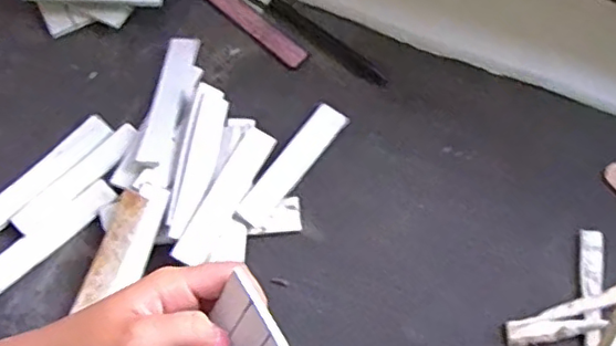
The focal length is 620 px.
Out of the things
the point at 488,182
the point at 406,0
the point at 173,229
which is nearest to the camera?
the point at 173,229

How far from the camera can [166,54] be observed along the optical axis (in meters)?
0.464

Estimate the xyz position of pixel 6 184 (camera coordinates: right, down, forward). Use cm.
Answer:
(-21.4, 0.7, 42.5)

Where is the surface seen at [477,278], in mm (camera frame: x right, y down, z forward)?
(112, 70, 426)

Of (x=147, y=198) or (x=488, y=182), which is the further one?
(x=488, y=182)

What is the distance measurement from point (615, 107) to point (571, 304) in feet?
0.500

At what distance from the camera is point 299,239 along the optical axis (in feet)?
1.400

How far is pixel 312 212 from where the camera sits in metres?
0.433

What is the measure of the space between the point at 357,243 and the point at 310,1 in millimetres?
199

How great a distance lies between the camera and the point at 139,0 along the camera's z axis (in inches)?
18.96

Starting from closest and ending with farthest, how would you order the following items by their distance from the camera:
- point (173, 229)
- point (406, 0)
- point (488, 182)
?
point (173, 229)
point (488, 182)
point (406, 0)

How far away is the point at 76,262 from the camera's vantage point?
40.8 cm

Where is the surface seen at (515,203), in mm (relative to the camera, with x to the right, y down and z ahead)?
(142, 22, 446)

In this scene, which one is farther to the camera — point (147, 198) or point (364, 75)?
point (364, 75)

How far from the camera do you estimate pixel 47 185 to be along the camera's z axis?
16.74 inches

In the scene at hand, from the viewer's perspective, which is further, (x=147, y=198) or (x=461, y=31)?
(x=461, y=31)

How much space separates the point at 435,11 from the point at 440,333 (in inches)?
9.71

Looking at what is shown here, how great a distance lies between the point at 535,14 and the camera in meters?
0.505

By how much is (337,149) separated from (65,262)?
20.6cm

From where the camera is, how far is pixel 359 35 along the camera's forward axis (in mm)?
495

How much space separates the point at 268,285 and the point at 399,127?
0.151 m

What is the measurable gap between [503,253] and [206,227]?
201 millimetres

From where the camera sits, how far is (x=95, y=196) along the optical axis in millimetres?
425
